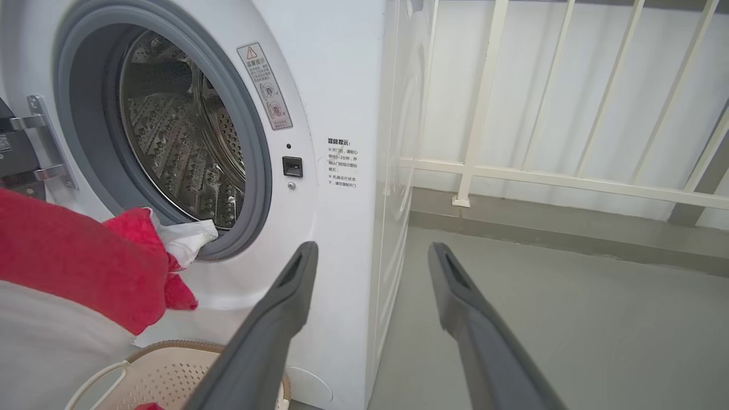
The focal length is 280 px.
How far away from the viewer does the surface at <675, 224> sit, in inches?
Approx. 43.5 in

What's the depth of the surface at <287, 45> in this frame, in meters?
Approx. 0.240 m

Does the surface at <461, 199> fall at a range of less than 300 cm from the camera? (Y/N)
Y

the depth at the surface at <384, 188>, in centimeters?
Approx. 31.3 cm

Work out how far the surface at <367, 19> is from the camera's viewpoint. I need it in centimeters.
Approx. 21.6 cm

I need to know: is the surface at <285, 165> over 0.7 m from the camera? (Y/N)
N

